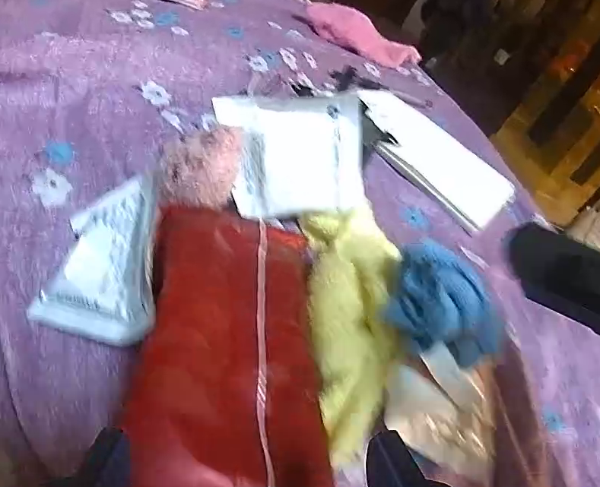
Am I right that the surface at (x=96, y=13) is closer to the camera than the surface at (x=149, y=363), or not?
A: No
B: Yes
=> A
Am I right that the surface at (x=442, y=209) is closer to the camera than the surface at (x=437, y=377), or not?
A: No
B: Yes
=> A
Am I right that the surface at (x=588, y=207) is closer to the camera than the surface at (x=344, y=377), or not?
A: Yes
B: No
=> B
Say the depth of the surface at (x=468, y=439).
A: 0.81 m
B: 0.41 m
C: 0.11 m
D: 0.21 m
=> D
Could you work out the distance between the surface at (x=437, y=377) and the surface at (x=588, y=207)?
A: 1.14 m
B: 2.36 m
=> B
how far the surface at (x=442, y=209) from the surface at (x=344, y=377)
A: 0.23 m
B: 0.06 m
C: 0.12 m
=> A
